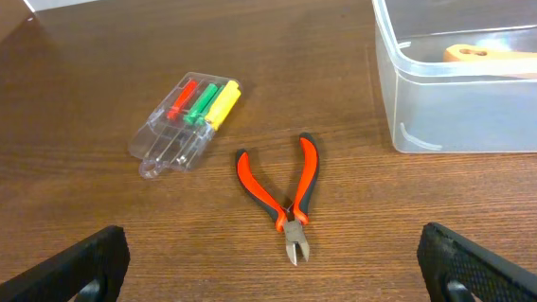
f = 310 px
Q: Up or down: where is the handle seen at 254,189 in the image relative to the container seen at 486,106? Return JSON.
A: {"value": "down"}
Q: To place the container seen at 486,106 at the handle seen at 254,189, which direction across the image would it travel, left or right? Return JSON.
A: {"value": "left"}
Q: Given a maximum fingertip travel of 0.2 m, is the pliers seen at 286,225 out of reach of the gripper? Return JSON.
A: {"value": false}
